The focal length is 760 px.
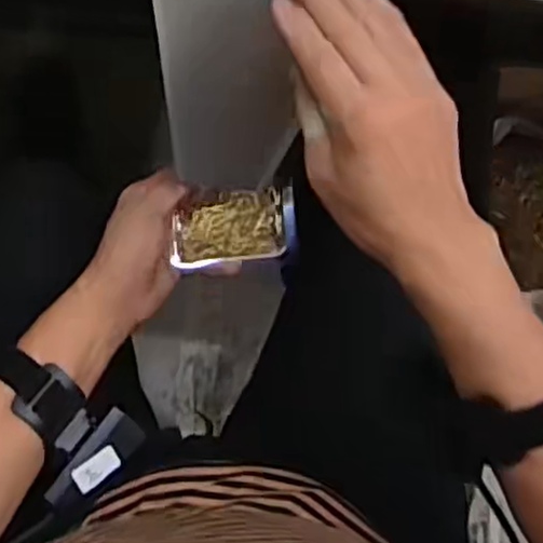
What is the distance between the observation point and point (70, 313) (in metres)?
0.472

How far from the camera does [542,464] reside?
0.393 m

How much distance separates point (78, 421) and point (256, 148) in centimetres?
20.1

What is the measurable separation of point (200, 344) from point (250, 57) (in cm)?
72.2

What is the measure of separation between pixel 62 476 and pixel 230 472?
10.8cm

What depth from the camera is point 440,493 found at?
0.626 m

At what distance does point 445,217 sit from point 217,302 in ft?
2.475

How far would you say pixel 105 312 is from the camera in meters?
0.478

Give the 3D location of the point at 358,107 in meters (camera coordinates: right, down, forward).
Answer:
(0.039, -0.075, 0.340)

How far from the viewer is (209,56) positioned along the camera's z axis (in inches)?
16.59

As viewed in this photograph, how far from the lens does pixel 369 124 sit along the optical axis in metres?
0.339

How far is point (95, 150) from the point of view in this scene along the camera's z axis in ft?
3.501

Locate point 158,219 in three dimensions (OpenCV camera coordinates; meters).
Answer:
(-0.076, -0.036, 0.498)

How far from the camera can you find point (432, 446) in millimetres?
632

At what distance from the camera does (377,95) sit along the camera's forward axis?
343mm

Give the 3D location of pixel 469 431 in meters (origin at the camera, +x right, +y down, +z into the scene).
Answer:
(0.152, 0.122, 0.622)

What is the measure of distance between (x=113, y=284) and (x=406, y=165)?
21.8cm
